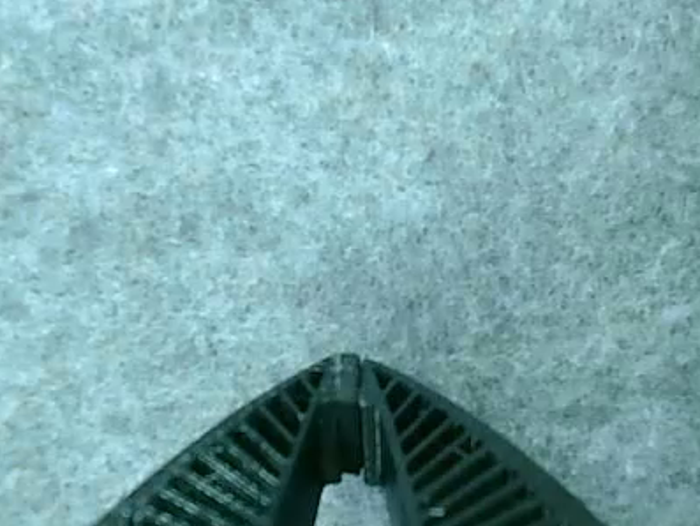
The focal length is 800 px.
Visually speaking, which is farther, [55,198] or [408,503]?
[55,198]

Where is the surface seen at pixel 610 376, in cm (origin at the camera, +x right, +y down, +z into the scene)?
(4.4, 1.9, 13.2)

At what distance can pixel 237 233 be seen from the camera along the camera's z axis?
0.135 meters

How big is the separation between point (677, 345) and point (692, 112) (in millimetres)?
39

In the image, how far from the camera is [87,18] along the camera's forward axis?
137 mm

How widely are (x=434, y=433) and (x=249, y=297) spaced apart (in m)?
0.044

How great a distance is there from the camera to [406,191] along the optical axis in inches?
5.29

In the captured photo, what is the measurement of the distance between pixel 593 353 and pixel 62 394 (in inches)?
3.48

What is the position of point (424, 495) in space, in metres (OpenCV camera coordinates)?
(0.009, 0.028, 0.096)

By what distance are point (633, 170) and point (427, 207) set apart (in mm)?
35

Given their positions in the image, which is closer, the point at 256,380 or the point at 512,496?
the point at 512,496

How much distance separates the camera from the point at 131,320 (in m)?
0.136

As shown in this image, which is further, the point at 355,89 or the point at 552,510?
the point at 355,89

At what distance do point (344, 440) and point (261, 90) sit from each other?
0.059m

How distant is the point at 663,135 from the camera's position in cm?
13.3

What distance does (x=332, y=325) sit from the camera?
0.441ft

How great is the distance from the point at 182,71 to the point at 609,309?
3.23 inches

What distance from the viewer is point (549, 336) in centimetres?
13.3

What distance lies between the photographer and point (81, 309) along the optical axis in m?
0.136

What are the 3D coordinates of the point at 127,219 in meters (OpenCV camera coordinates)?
(-0.037, -0.007, 0.136)

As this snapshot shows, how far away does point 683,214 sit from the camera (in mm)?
132
